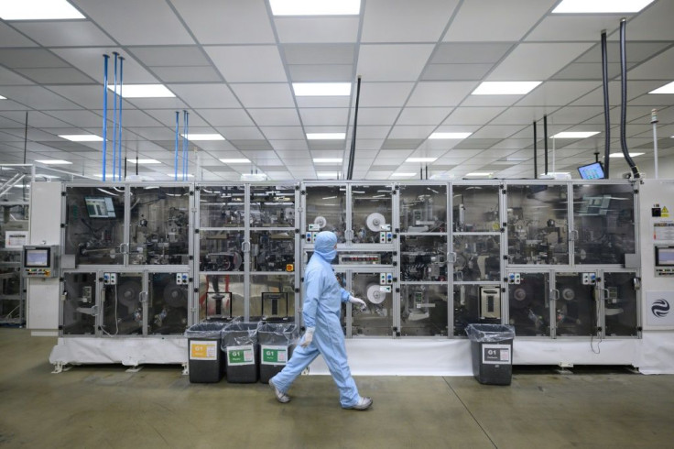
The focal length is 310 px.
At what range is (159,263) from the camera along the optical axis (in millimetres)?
3158

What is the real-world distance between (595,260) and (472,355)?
5.20ft

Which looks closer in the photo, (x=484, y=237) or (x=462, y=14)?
(x=462, y=14)

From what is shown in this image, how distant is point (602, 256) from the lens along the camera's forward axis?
124 inches

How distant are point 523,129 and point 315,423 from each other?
497 cm

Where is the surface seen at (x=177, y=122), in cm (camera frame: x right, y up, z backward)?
(-227, 145, -442)

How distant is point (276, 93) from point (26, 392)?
3659 millimetres

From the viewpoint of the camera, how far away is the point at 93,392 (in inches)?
105

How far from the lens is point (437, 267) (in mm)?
3176

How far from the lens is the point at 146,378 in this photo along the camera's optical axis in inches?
114

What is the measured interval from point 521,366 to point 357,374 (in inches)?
66.5

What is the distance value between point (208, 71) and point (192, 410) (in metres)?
3.06

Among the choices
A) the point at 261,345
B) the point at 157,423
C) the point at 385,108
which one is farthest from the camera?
the point at 385,108

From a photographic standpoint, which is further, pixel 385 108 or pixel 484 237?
pixel 385 108

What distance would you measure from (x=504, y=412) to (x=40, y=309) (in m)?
4.68

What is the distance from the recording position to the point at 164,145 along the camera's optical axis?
5.68 m

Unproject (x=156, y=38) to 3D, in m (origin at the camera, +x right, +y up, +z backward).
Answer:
(-1.52, 1.57, -2.61)

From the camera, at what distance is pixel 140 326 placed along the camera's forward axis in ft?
10.5

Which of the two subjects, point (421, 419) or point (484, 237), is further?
point (484, 237)

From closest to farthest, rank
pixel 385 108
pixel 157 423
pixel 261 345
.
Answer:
pixel 157 423 < pixel 261 345 < pixel 385 108

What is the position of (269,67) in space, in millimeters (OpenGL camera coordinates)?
(-656, 1532, -3029)

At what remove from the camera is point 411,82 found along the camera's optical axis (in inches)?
131

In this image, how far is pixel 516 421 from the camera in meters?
2.28
